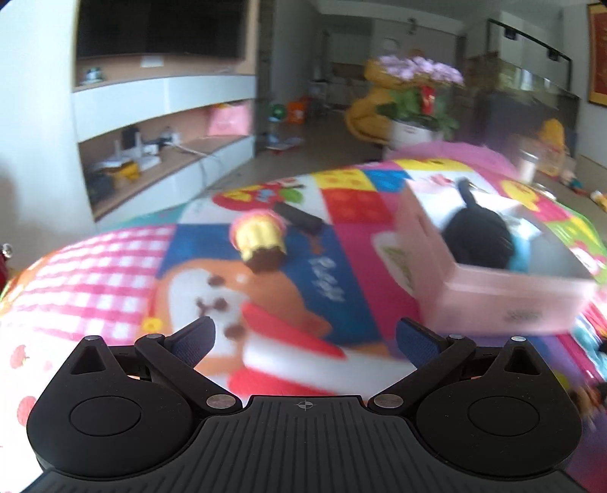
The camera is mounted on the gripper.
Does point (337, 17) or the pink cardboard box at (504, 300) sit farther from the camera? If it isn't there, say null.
point (337, 17)
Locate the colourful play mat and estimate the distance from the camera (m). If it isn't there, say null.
(94, 265), 0.252 m
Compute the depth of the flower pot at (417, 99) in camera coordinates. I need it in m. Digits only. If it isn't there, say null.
1.061
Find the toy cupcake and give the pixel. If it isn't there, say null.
(259, 237)
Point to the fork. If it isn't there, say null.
null
